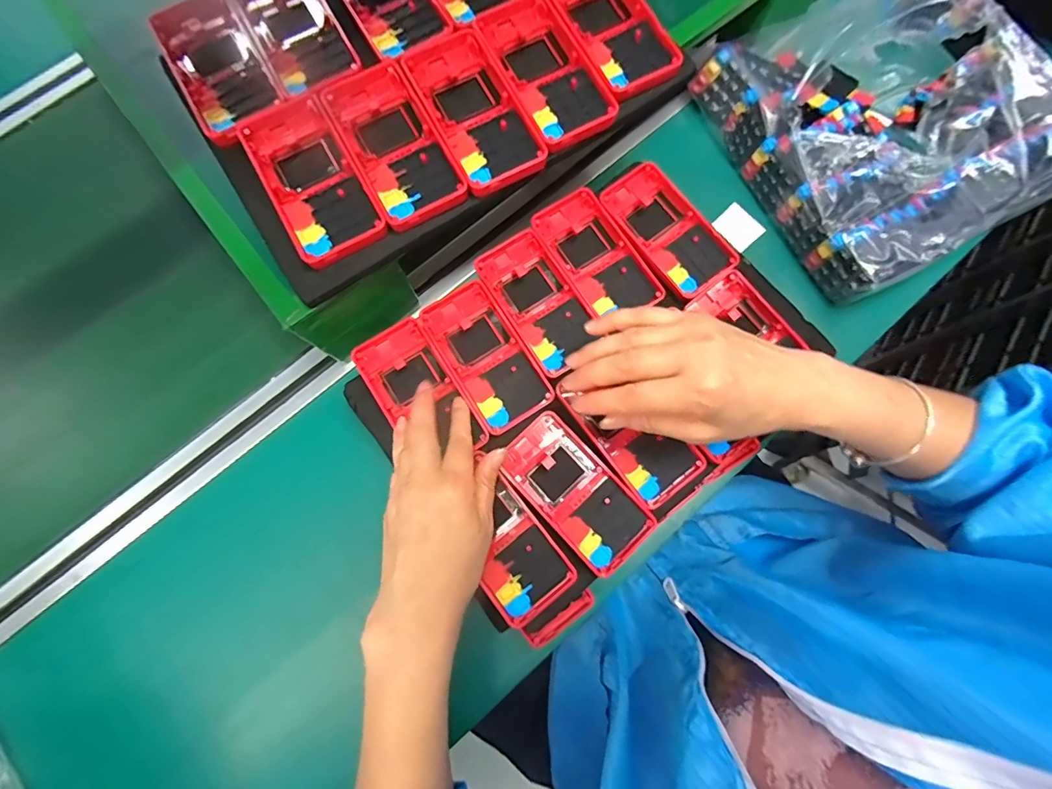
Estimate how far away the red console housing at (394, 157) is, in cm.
33.2
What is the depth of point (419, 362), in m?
0.363
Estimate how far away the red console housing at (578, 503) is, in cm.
35.6
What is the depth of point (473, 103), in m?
0.329
